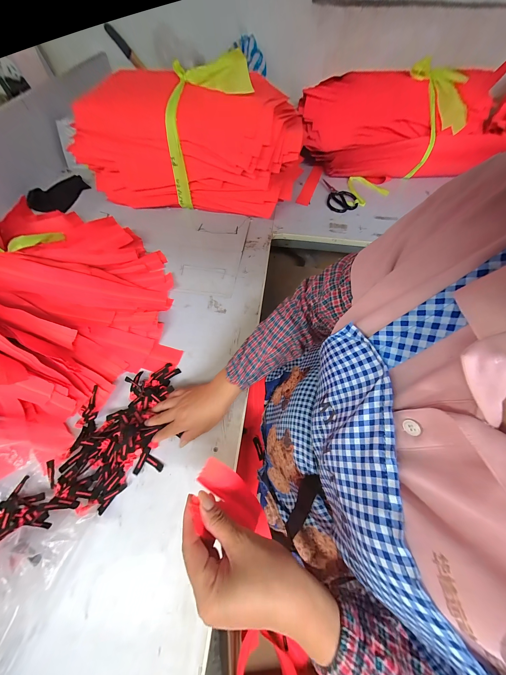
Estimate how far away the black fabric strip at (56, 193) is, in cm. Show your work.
Edges: (29, 207), (90, 186)
Actual size ≈ 23.7 cm
Apparent size = √((90 − 29)² + (207 − 186)²) = 65 px
Focal length ≈ 210 px
Distance = focal length × actual size ÷ apparent size = 210 × 23.7 ÷ 65 = 76.6 cm
